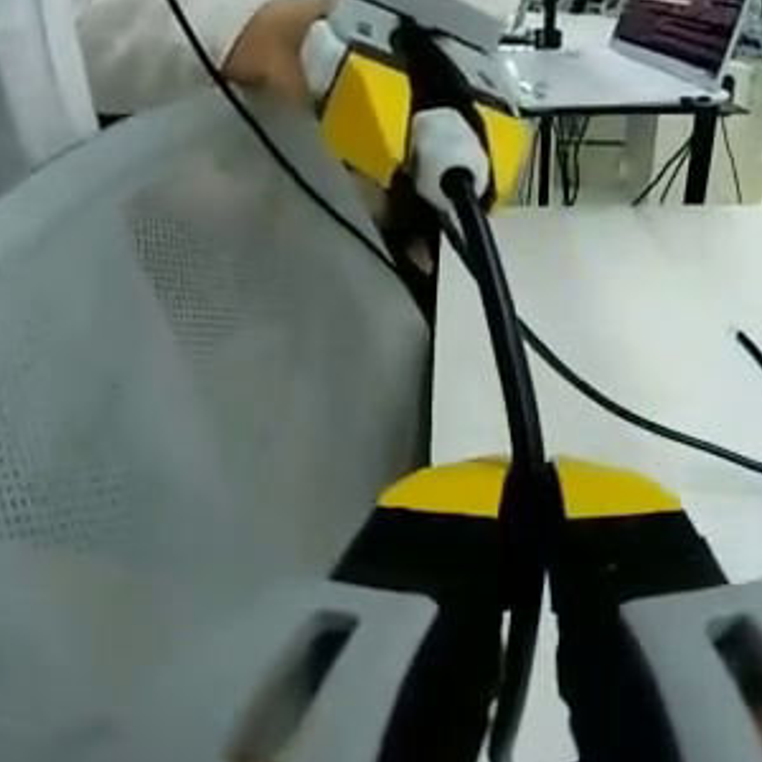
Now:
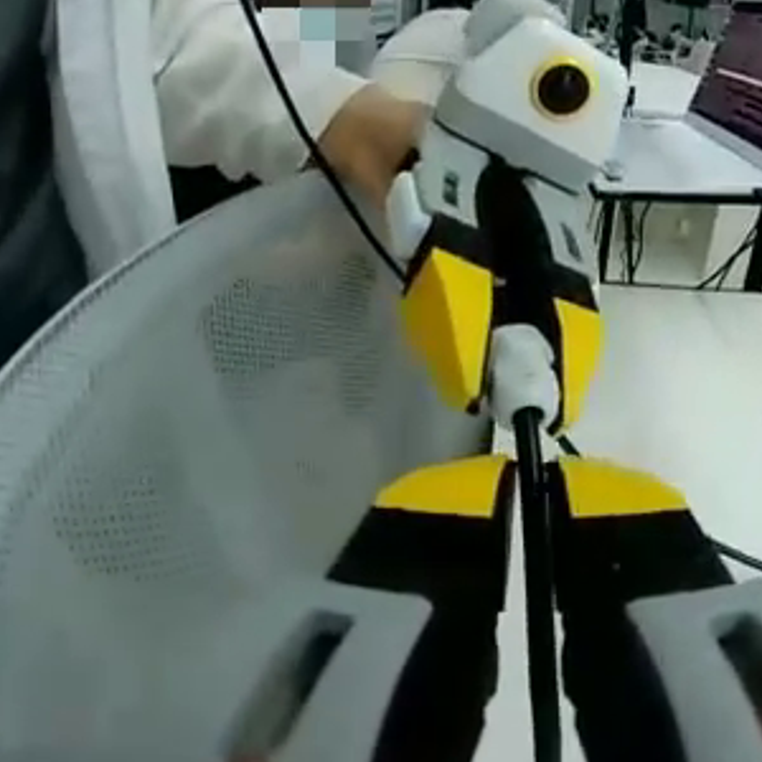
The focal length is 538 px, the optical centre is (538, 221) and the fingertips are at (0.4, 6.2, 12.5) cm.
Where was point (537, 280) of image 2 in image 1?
[455, 96]
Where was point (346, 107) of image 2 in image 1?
[257, 16]
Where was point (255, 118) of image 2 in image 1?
[169, 44]
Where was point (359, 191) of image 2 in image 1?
[274, 99]
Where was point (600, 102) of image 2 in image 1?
out of view
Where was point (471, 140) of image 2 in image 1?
[381, 4]
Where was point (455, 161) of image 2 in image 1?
[367, 16]
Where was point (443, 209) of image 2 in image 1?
[358, 38]
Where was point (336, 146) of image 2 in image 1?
[248, 54]
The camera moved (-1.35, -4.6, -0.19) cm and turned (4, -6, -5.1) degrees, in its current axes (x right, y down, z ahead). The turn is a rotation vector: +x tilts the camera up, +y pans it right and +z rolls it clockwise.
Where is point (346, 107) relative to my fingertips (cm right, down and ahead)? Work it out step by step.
In image 1: (257, 16)
Lens distortion: too large to triangulate
Estimated depth ≈ 28.9 cm
Right of the camera ≈ -10.9 cm
Down from the camera ≈ -6.5 cm
Offset = (right, down, depth) - fingertips = (-10.9, -6.5, 28.9) - (0.4, 6.2, 12.5) = (-11.3, -12.7, 16.4) cm
Would the fingertips close on that exact spot? no
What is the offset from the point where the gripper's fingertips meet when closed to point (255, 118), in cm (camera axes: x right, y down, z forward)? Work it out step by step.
In image 1: (169, 44)
Lens distortion: too large to triangulate
Estimated depth ≈ 28.6 cm
Right of the camera ≈ -16.9 cm
Down from the camera ≈ -6.2 cm
Offset = (right, down, depth) - fingertips = (-16.9, -6.2, 28.6) - (0.4, 6.2, 12.5) = (-17.3, -12.4, 16.1) cm
Would the fingertips close on that exact spot? no
